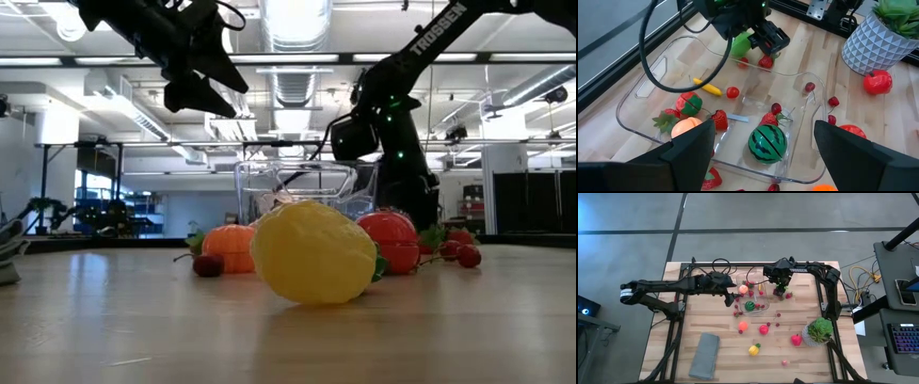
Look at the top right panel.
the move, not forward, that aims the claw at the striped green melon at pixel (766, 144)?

Right: 14 millimeters and down: 95 millimeters.

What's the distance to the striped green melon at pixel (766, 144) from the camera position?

Approx. 251 millimeters.

